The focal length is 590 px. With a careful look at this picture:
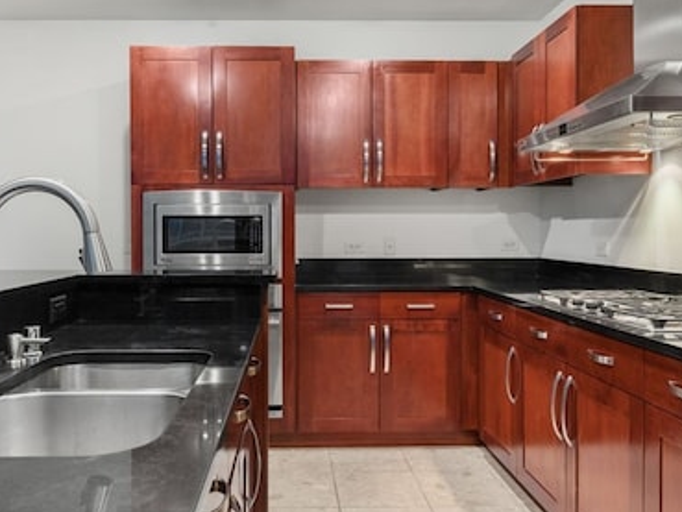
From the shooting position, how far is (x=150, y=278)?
6.60 ft

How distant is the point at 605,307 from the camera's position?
2.22 m

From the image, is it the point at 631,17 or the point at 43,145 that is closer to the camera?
the point at 631,17

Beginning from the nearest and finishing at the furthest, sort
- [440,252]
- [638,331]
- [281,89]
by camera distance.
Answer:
[638,331]
[281,89]
[440,252]

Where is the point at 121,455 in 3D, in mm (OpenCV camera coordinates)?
(-308, 276, 838)

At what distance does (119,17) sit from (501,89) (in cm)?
252

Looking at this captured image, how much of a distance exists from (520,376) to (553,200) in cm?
150

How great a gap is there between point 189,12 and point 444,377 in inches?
108

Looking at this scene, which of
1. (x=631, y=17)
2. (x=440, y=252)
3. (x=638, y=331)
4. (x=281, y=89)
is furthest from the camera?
(x=440, y=252)

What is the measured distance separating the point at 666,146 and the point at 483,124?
3.80 ft

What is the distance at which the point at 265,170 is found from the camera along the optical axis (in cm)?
339

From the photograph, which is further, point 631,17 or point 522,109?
point 522,109

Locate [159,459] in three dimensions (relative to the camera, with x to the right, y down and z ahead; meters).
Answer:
(-0.25, 0.28, 0.83)

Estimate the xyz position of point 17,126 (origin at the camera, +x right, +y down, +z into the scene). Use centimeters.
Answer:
(-217, -87, 381)

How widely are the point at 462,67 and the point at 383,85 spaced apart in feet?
1.64

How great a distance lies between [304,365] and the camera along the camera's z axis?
134 inches

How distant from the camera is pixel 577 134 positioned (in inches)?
91.1

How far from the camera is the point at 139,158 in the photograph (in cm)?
332

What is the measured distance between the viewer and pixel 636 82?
6.89 feet

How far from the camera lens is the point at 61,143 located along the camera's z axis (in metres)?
3.84

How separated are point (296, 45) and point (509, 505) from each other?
9.61 feet

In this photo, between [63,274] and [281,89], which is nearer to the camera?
[63,274]

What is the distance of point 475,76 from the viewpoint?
3.57 m
